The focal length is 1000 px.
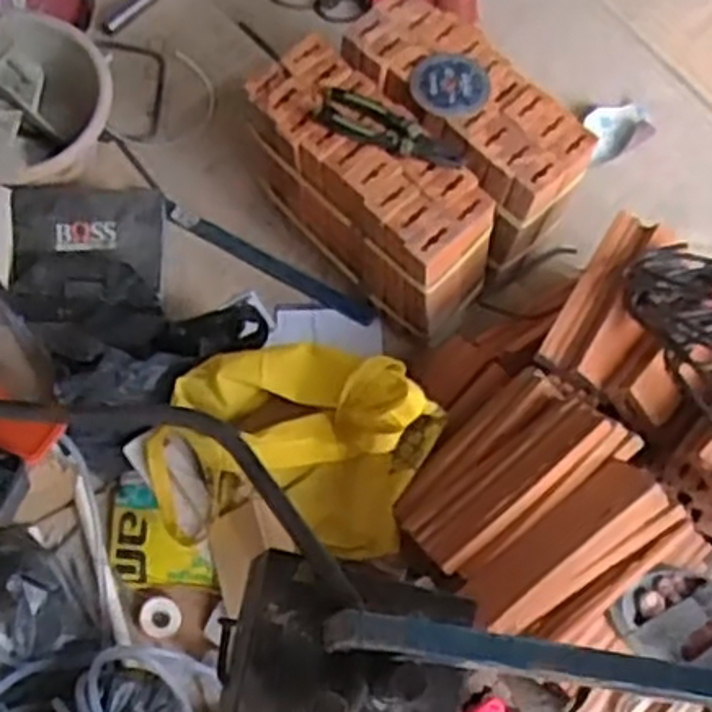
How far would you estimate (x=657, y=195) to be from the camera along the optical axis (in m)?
1.552

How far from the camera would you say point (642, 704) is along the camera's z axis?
108.1cm

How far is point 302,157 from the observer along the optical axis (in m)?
1.278

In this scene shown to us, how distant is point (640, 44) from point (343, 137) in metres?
0.625

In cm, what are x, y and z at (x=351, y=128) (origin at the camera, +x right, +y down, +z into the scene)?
(-0.7, -28.3, 128.6)

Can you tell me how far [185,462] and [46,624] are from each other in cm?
26.9

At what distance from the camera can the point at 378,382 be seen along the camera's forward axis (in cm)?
116.7

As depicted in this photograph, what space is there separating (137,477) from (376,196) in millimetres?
465

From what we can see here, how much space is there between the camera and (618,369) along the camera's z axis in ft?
3.801

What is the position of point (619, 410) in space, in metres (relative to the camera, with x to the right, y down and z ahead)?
(0.294, 0.063, 1.149)

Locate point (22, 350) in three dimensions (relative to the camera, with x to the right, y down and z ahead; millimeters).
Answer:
(-474, -9, 1399)

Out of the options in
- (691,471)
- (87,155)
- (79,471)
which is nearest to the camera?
(691,471)

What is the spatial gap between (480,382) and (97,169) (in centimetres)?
68.4

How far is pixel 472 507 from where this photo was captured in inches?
43.53

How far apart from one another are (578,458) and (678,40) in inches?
33.81

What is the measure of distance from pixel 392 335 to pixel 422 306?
0.081 metres

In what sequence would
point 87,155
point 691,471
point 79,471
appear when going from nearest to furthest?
point 691,471 → point 79,471 → point 87,155

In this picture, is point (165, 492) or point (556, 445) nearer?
point (556, 445)

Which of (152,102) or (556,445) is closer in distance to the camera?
(556,445)

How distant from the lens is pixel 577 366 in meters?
1.167

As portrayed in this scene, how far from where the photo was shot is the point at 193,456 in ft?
4.100

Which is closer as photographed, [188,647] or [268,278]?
[188,647]

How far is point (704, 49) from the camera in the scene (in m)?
1.646
